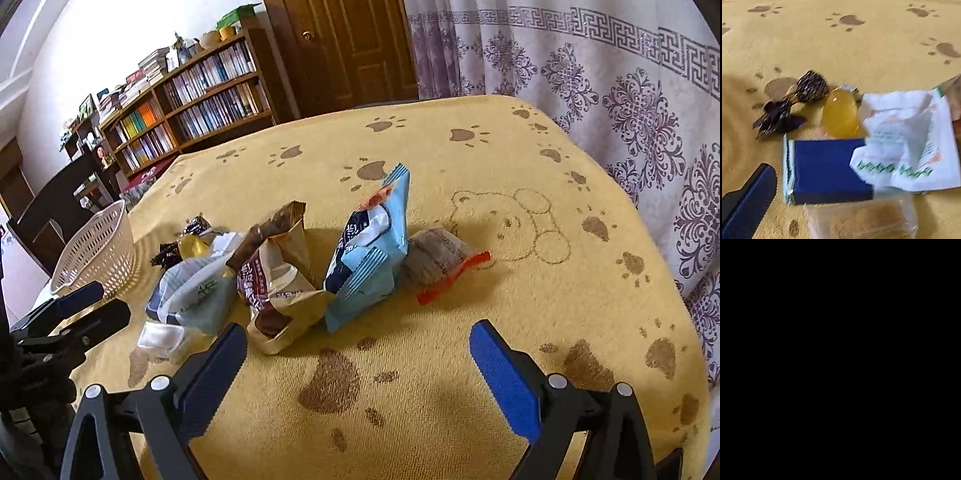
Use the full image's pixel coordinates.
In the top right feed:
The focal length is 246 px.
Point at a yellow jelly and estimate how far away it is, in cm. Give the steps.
Pixel: (841, 113)
Edge pixels: (822, 113), (857, 113)
Size in pixels = 857 - 822 = 35 px
Actual size ≈ 3.0 cm
Distance from the camera = focal length × actual size / size in pixels = 246 × 3.0 / 35 = 21.1 cm
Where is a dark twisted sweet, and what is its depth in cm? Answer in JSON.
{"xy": [780, 117], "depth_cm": 20.7}
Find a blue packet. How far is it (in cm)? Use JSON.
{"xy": [825, 171], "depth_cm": 17.9}
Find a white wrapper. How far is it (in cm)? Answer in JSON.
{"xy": [908, 147], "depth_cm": 15.9}
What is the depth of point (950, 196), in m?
0.186
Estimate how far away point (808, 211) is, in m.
0.165
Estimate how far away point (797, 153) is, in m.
0.187
